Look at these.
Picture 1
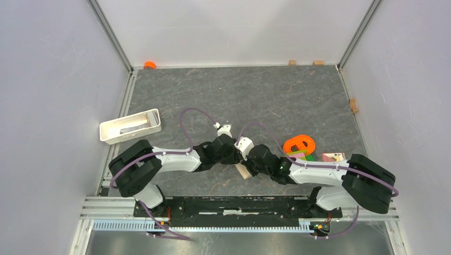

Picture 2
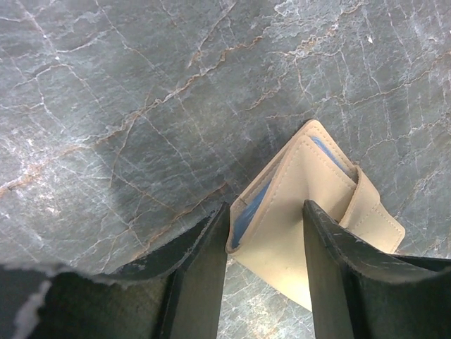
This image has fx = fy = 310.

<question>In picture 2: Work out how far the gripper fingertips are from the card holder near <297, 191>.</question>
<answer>1.8 cm</answer>
